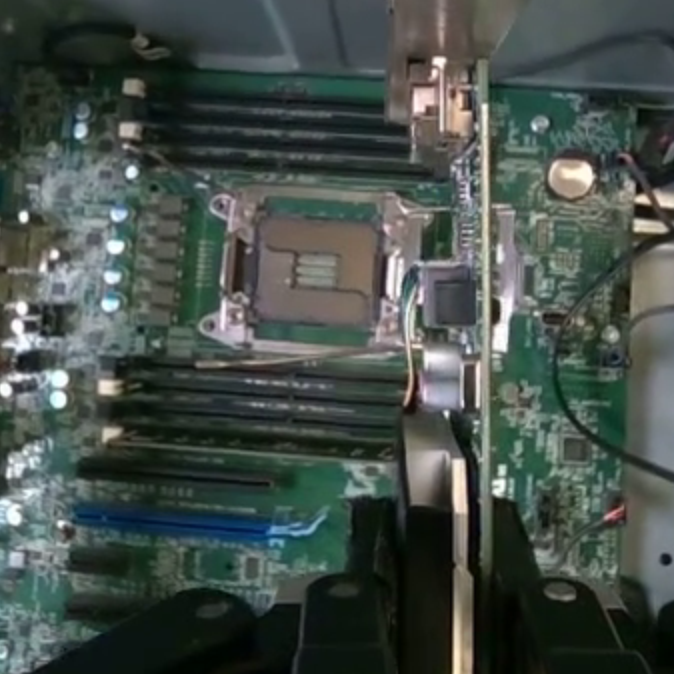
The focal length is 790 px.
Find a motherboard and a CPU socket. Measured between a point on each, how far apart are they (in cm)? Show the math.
Motherboard: pixel (205, 267), depth: about 36.6 cm
CPU socket: pixel (317, 261), depth: about 36.3 cm
Gap in the image plane: about 5.2 cm
Depth gap = 36.6 - 36.3 = 0.3 cm
Distance = sqrt(gap in the image plane^2 + depth gap^2) = sqrt(5.2^2 + 0.3^2) = 5.2 cm
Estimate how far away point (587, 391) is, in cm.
35.3
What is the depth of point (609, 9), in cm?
25.5
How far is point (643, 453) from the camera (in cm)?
36.1
